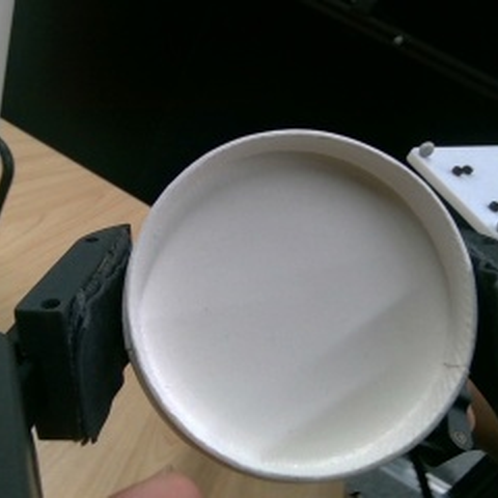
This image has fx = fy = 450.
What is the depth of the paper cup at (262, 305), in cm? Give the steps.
True size ~ 6.7 cm
Edge pixels: (125, 305), (474, 305)
Size in pixels = 474 - 125 = 349 px
Distance from the camera = focal length * true size / size in pixels = 450 * 6.7 / 349 = 8.6 cm
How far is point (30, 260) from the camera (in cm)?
38.2
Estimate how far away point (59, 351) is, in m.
0.072
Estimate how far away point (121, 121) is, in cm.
127.8
